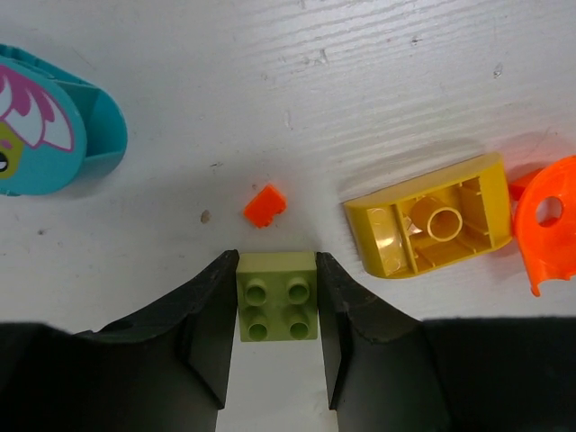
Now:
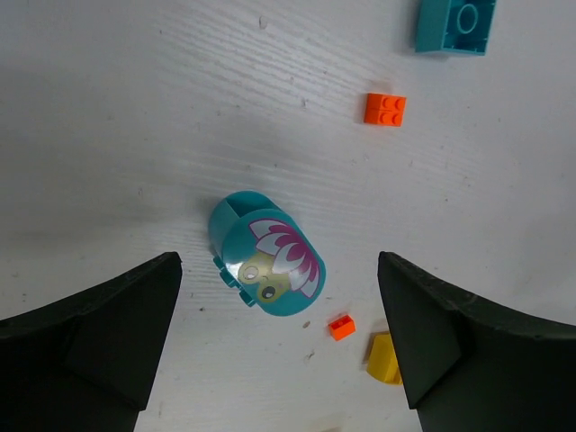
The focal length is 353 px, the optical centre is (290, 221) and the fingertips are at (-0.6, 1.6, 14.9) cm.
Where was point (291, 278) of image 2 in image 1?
[15, 127]
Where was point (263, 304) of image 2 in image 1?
[8, 182]
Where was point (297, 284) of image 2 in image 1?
[33, 134]
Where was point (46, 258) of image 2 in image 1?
out of view
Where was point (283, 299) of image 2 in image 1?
[28, 164]
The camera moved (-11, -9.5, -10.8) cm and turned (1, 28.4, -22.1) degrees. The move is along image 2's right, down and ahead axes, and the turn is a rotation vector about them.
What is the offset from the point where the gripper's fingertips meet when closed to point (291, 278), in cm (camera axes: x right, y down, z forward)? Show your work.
Match in image 1: (15, 127)
Lens distortion: small
Corrected for the turn = (15, 127) rotated by (-1, -28.4, 22.1) degrees = (-352, -168)
Parallax in x = -352 − 291 = -643 px
Pixels from centre = -352 − 290 = -642 px
Depth = (focal length × move right − pixels from centre × move ahead) ÷ parallax = (353 × (-11) − (-642) × (-10.8)) ÷ (-643) = (-3883 − 6933.6) ÷ (-643) = -10816.6 ÷ (-643) = 16.8 cm
Right of the camera = (x − centre x) × depth ÷ focal length = (291 − 290) × 16.8 ÷ 353 = 0.0 cm
Down from the camera = (y − centre y) × depth ÷ focal length = (278 − 221) × 16.8 ÷ 353 = 2.7 cm
Offset = (right, down, depth) − fingertips = (0.0, 2.7, 16.8) − (-0.6, 1.6, 14.9) = (0.6, 1.1, 1.9) cm
Would closing now pinch that exact spot? no
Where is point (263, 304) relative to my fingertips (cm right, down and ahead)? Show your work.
Match in image 1: (8, 182)
Lens distortion: small
Corrected for the turn = (8, 182) rotated by (-1, -28.4, 22.1) degrees = (-432, -95)
Parallax in x = -432 − 263 = -695 px
Pixels from centre = -432 − 290 = -722 px
Depth = (focal length × move right − pixels from centre × move ahead) ÷ parallax = (353 × (-11) − (-722) × (-10.8)) ÷ (-695) = (-3883 − 7797.6) ÷ (-695) = -11680.6 ÷ (-695) = 16.8 cm
Right of the camera = (x − centre x) × depth ÷ focal length = (263 − 290) × 16.8 ÷ 353 = -1.3 cm
Down from the camera = (y − centre y) × depth ÷ focal length = (304 − 221) × 16.8 ÷ 353 = 4.0 cm
Offset = (right, down, depth) − fingertips = (-1.3, 4.0, 16.8) − (-0.6, 1.6, 14.9) = (-0.7, 2.4, 1.9) cm
Would closing now pinch that exact spot? no
